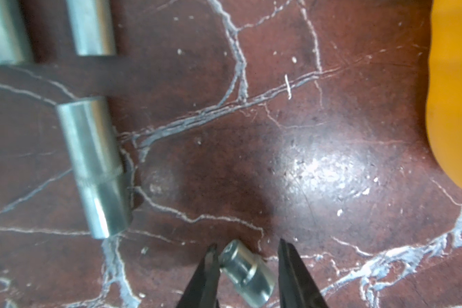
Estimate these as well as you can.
Going by the image alone, is the short socket at pixel column 251, row 277 on the right or the left of the silver socket at pixel column 83, row 115? Answer: right
Is the short socket at pixel column 251, row 277 less than 2.6 cm wide? Return a boolean. Answer: true
Picture-wise, is the short socket at pixel column 251, row 277 up or down from the silver socket at pixel column 83, row 115? Answer: down
